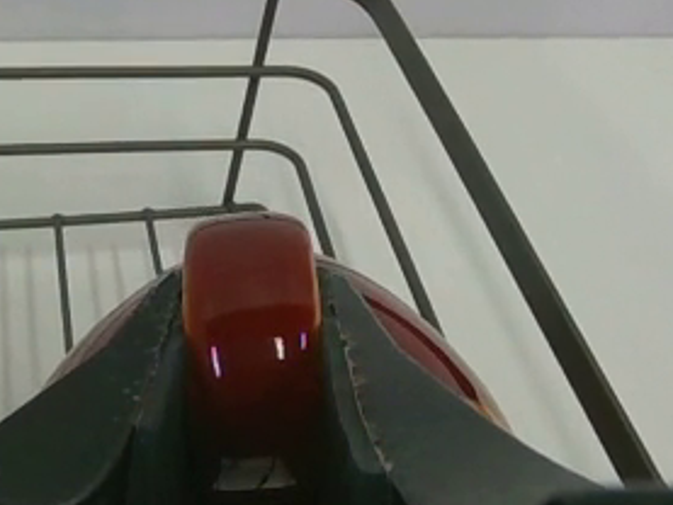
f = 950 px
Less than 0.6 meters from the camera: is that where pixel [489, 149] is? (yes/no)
yes
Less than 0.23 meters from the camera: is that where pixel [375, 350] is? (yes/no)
yes
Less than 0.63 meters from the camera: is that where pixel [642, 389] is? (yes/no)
yes
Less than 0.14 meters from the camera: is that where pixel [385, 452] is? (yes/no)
yes
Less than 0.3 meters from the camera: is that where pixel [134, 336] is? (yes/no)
yes
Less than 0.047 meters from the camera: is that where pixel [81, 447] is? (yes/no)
no
